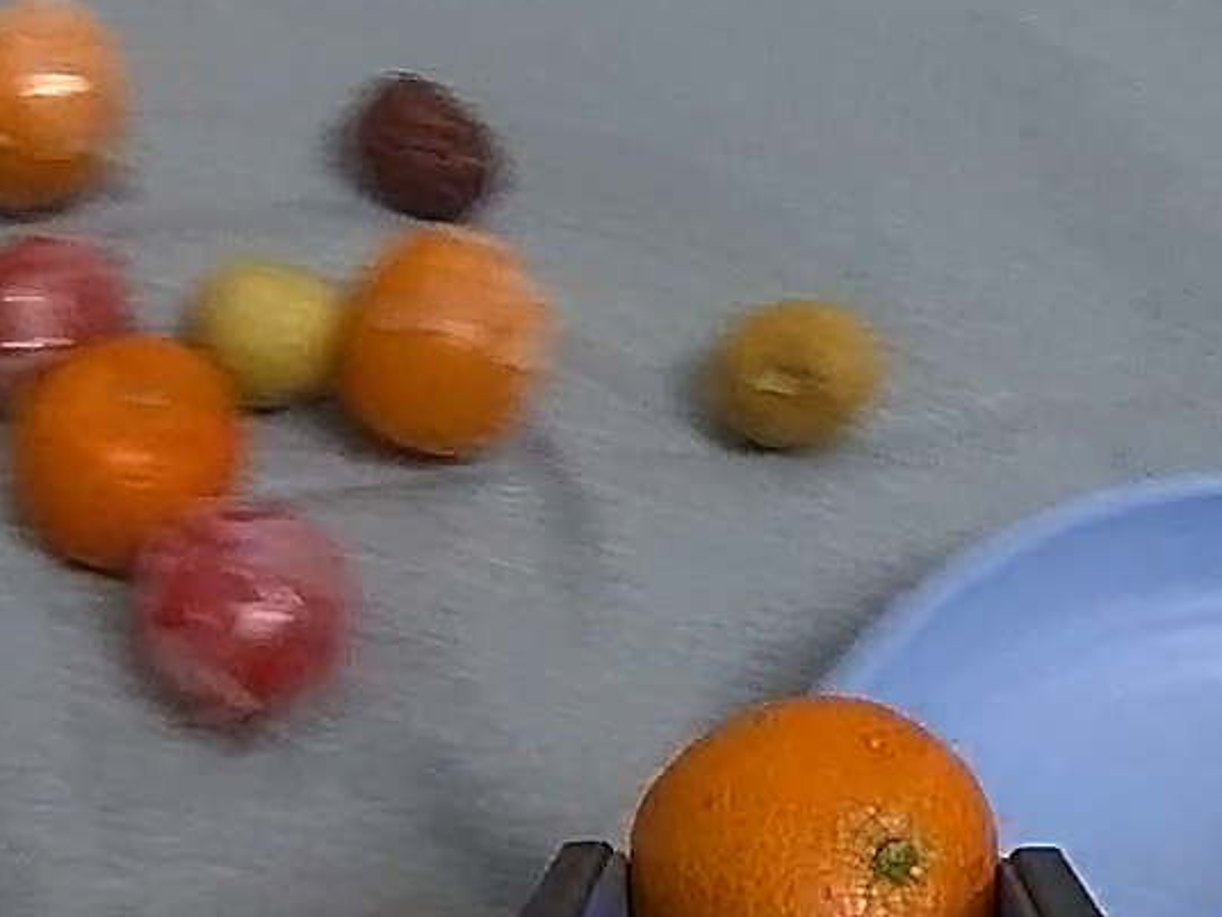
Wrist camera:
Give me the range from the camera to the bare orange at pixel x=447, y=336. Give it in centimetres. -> 26.9 cm
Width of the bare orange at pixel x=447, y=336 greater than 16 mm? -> Yes
